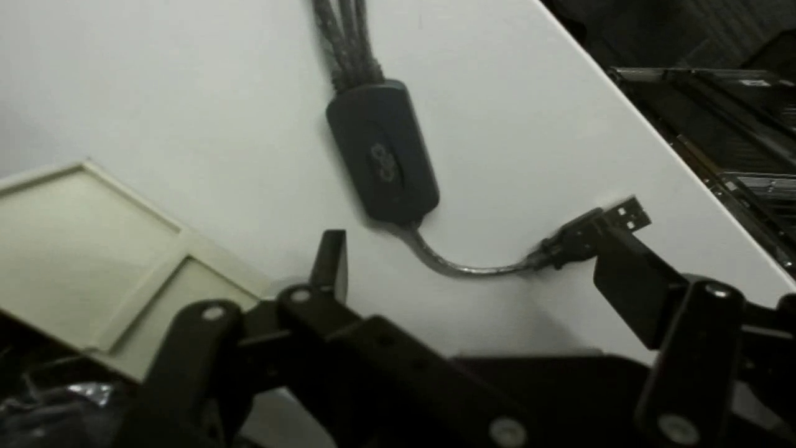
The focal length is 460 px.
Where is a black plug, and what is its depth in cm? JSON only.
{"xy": [570, 246], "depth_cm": 17.5}
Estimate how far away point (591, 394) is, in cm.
8.4
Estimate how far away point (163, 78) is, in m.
0.164
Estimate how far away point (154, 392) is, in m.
0.082
